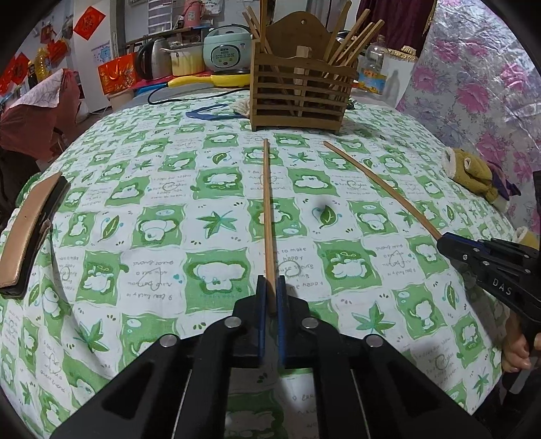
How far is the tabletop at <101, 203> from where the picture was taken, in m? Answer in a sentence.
The tabletop at <101, 203> is at a depth of 0.158 meters.
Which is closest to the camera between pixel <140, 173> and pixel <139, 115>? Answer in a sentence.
For pixel <140, 173> versus pixel <139, 115>, closer to the camera is pixel <140, 173>.
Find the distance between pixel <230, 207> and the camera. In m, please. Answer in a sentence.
The scene depth at pixel <230, 207> is 0.169 meters.
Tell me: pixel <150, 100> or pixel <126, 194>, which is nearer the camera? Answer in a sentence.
The nearer to the camera, of pixel <150, 100> and pixel <126, 194>, is pixel <126, 194>.
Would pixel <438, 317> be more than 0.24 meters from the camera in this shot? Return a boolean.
false
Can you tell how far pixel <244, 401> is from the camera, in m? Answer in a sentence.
The range from the camera to pixel <244, 401> is 0.079 meters.
